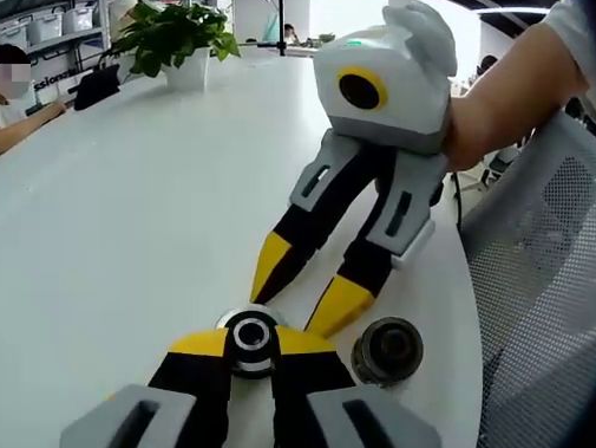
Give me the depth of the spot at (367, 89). roughly 11.1 cm
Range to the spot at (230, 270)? roughly 17.6 cm
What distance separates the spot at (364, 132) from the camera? roughly 14.6 cm
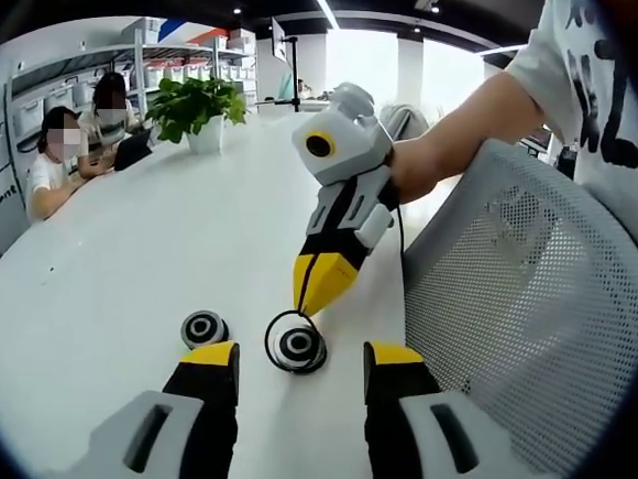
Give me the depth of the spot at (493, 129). roughly 19.1 cm
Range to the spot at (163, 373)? roughly 15.1 cm
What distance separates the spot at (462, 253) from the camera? roughly 21.4 cm
